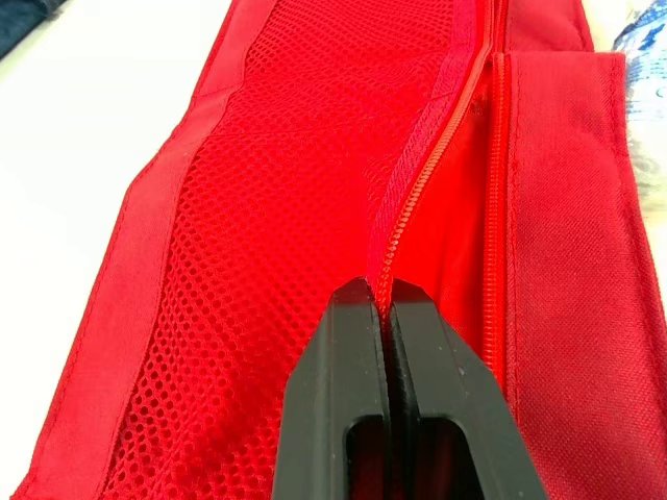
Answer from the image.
- measured depth of point (249, 373): 4.8 inches
- camera depth of point (159, 433): 4.9 inches
- depth to point (304, 265): 5.2 inches
- nearer the camera, point (336, 60) or point (568, 109): point (568, 109)
- point (119, 398) camera depth: 5.3 inches
- distance camera to point (206, 180): 6.0 inches
- point (206, 180) → point (249, 373) length: 2.9 inches
- point (119, 398) to point (304, 265) dist: 3.0 inches
